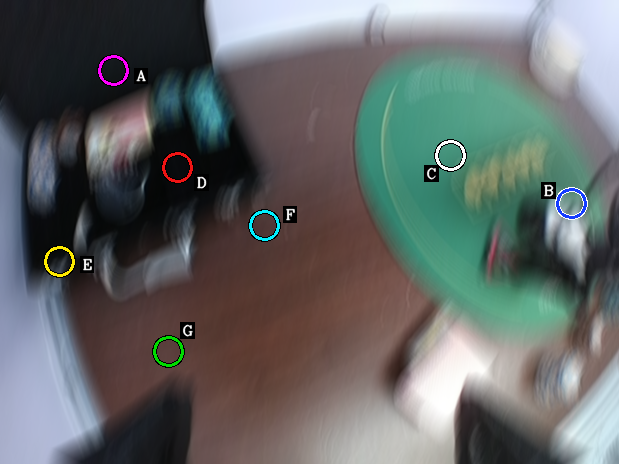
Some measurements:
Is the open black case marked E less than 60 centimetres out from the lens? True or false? True.
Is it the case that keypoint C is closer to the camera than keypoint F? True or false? False.
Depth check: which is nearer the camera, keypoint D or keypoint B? The nearer one is keypoint D.
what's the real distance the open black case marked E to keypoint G It comes to 15.5 centimetres.
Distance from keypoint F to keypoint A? Just about 29.1 centimetres.
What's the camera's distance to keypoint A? About 32.2 centimetres.
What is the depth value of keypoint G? It's 29.3 centimetres away.
